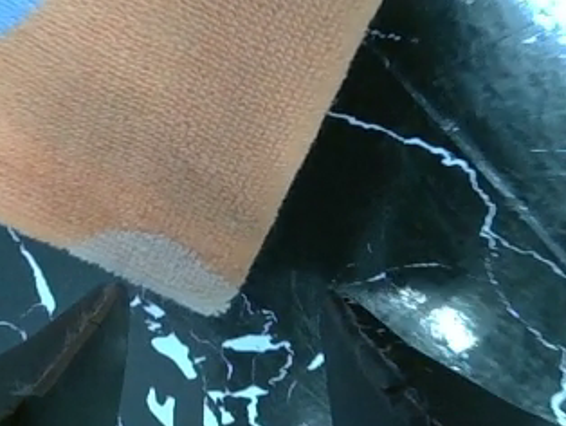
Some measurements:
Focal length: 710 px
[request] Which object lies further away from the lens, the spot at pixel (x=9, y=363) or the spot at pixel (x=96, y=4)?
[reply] the spot at pixel (x=96, y=4)
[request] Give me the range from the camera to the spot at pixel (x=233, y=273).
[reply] about 14.8 cm
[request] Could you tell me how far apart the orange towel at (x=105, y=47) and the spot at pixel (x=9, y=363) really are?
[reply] about 6.5 cm
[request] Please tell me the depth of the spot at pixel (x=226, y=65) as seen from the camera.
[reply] about 13.2 cm
